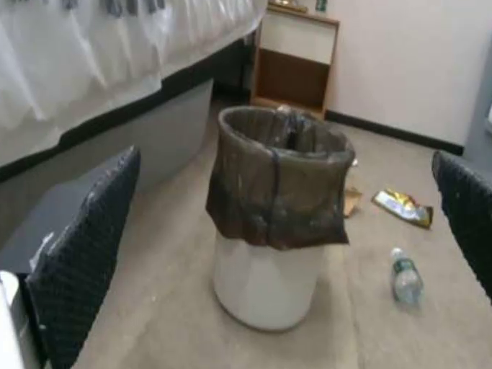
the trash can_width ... 8.7 inches
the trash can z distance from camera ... 20.7 inches
